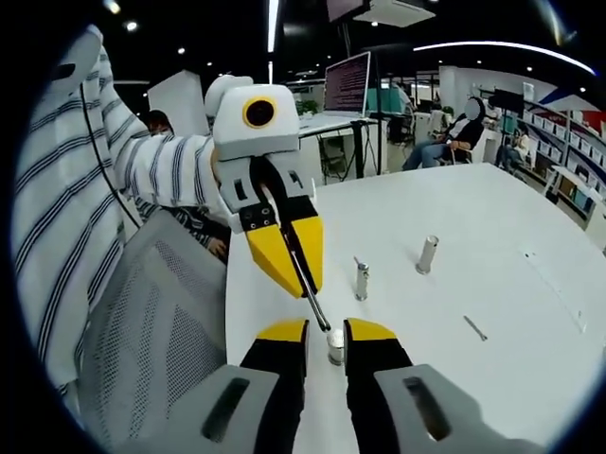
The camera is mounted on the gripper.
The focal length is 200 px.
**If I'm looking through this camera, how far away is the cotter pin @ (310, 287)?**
4.7 inches

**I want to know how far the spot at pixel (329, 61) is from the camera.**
156.3 inches

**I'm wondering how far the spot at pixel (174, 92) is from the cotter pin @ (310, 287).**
178.6 inches

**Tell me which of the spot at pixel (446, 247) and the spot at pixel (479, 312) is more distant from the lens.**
the spot at pixel (446, 247)

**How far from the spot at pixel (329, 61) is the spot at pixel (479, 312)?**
237.5 inches

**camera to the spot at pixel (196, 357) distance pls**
7.8 inches

